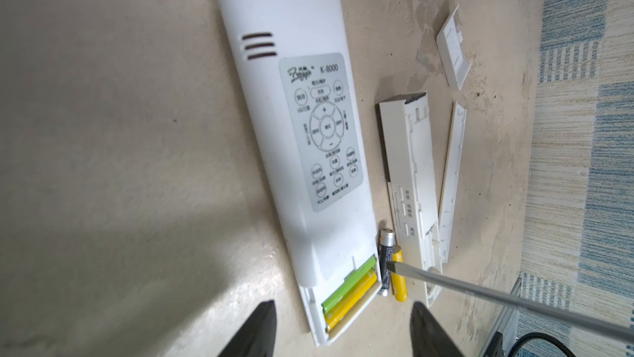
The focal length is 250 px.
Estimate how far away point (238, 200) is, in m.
0.103
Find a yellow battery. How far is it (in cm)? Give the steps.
Position in the image: (356, 293)
Edge pixels: (326, 323), (374, 272)
Size in pixels = √((374 - 326)² + (323 - 272)²) = 70 px
Actual size ≈ 4.0 cm
Depth = focal length · actual size / size in pixels = 250 · 4.0 / 70 = 14.3 cm
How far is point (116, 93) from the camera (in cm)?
7.4
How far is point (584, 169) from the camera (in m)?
0.528
